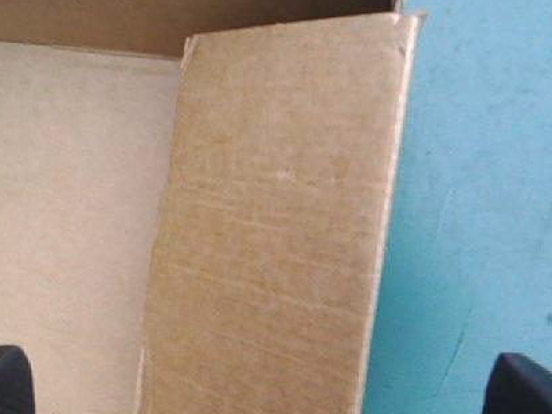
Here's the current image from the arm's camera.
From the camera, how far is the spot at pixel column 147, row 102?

About 30.5 cm.

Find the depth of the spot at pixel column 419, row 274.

About 29.0 cm.

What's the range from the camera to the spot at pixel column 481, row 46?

About 29.2 cm.

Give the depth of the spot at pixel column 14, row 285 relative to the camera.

About 31.2 cm.

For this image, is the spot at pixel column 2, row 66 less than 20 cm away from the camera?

No.

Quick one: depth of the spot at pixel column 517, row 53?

About 28.9 cm.

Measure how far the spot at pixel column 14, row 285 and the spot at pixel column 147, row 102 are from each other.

About 10.8 cm.

